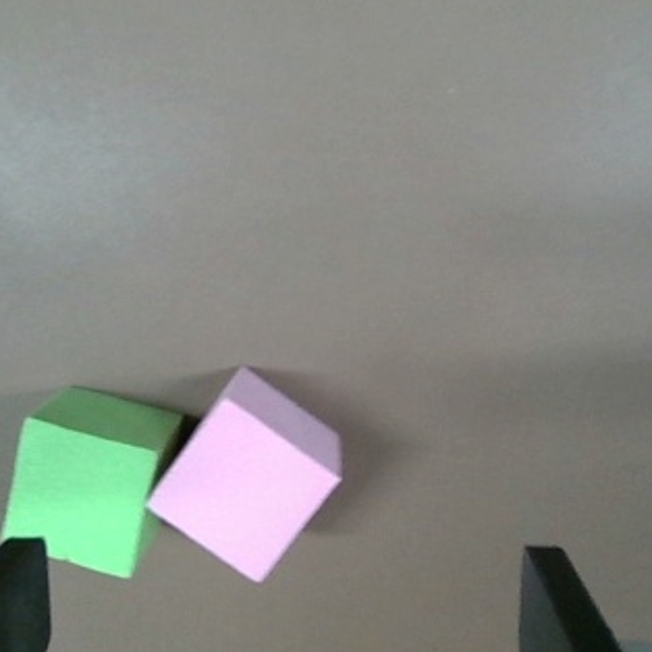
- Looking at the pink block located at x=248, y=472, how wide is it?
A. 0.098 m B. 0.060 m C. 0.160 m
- B. 0.060 m
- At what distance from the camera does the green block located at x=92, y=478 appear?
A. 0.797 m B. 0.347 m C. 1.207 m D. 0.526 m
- B. 0.347 m
